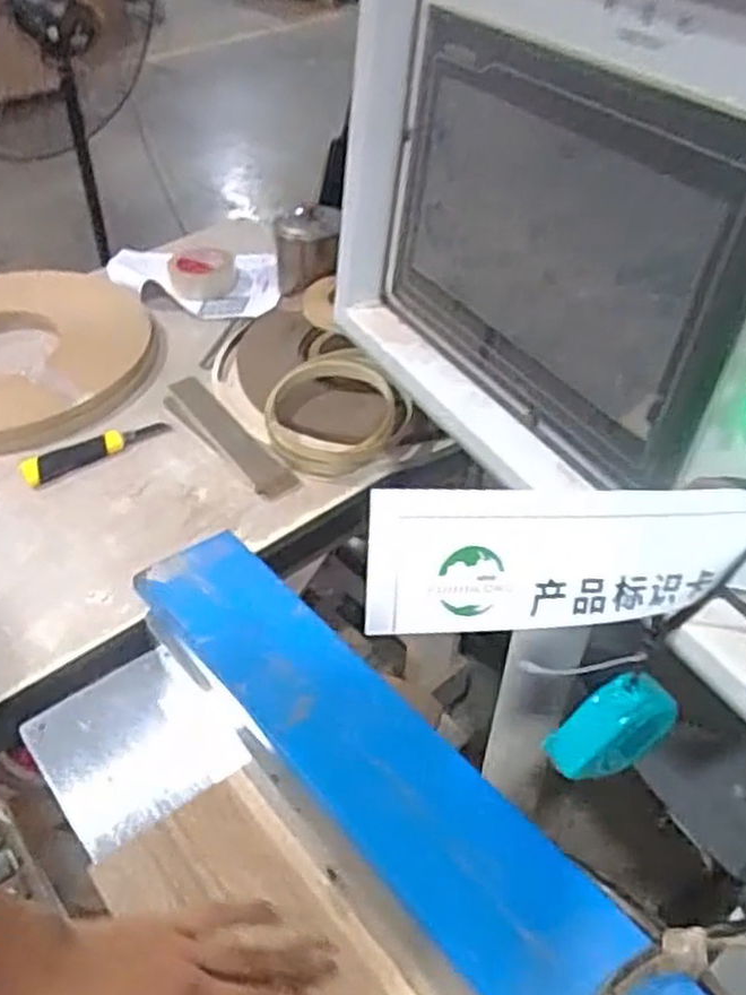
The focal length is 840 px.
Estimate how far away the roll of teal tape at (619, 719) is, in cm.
49.1
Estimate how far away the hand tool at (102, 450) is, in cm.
102.5
